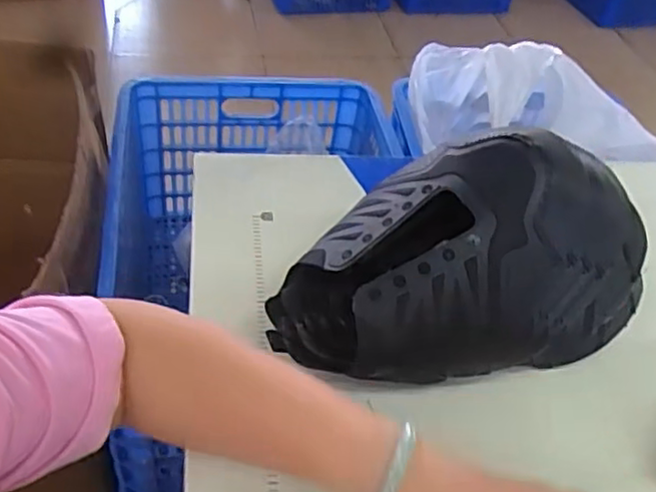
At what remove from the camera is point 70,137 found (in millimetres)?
1096

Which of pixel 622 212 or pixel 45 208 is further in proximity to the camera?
pixel 45 208

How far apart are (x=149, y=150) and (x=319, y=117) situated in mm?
296

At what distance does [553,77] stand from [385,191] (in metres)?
0.636

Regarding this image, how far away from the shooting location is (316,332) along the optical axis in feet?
1.528

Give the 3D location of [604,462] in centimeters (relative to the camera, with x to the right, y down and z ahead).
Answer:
(19.1, 14.9, 46.3)

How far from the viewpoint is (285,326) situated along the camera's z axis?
45.5 centimetres

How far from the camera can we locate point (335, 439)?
0.353m

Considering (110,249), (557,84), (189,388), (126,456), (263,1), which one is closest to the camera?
(189,388)

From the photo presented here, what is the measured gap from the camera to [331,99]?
1107mm

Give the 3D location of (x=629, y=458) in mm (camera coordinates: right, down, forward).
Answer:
(212, 149, 473)

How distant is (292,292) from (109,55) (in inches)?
77.07

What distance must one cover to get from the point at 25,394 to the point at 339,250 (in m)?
0.231

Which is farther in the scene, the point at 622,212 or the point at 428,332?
the point at 622,212

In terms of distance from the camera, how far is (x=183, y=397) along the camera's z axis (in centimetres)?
38.7

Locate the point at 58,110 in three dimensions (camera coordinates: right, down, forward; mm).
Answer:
(-441, -221, 1060)

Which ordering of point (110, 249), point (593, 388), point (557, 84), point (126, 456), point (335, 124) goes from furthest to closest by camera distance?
point (335, 124), point (557, 84), point (110, 249), point (126, 456), point (593, 388)

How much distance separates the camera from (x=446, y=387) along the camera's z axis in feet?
1.629

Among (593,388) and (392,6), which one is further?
(392,6)

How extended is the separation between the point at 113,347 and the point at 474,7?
271.2 centimetres

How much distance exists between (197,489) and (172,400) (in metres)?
0.065

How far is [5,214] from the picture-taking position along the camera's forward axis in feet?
3.881

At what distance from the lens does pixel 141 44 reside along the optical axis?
90.10 inches
